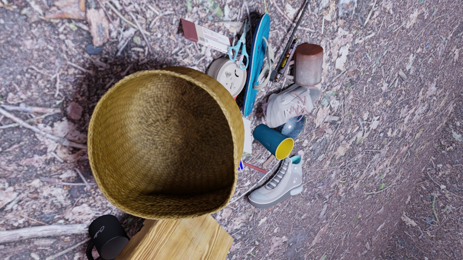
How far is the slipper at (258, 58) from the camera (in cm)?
89.9
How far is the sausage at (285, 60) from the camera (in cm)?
99.3
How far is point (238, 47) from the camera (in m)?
0.826
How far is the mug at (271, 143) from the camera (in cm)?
106.2
